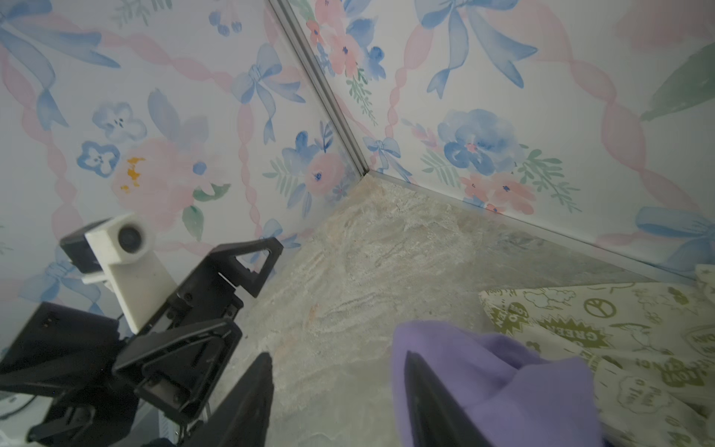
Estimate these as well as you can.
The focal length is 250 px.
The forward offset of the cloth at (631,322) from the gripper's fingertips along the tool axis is 17.0cm.
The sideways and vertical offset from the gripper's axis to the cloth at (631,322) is 38.1cm to the right and 16.3cm down.
